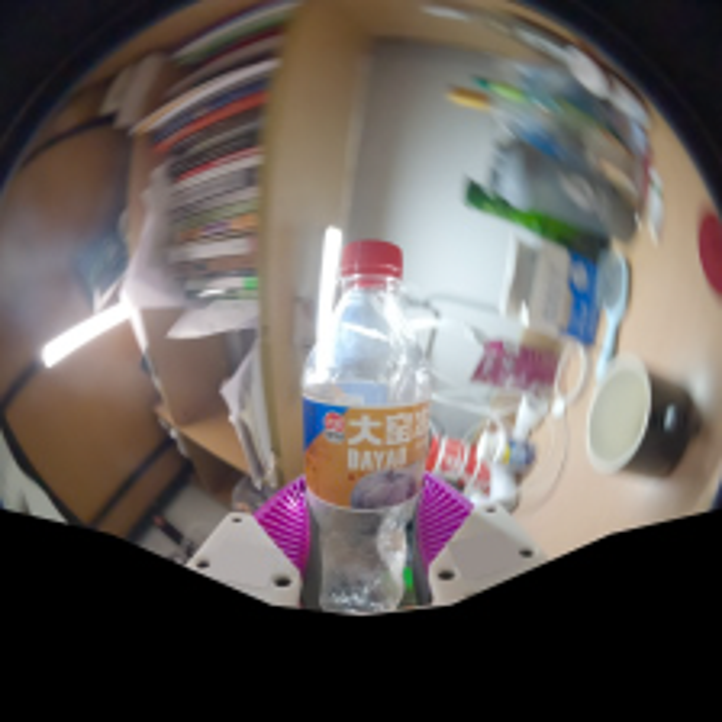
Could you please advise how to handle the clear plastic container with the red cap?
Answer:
Grip gently and keep upright
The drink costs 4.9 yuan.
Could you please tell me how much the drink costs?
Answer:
The drink costs 4.9 yuan.
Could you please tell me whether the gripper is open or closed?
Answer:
The gripper is closed around an object.
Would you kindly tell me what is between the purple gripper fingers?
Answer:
A clear plastic bottle
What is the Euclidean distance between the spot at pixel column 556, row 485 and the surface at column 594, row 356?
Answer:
0.203 meters
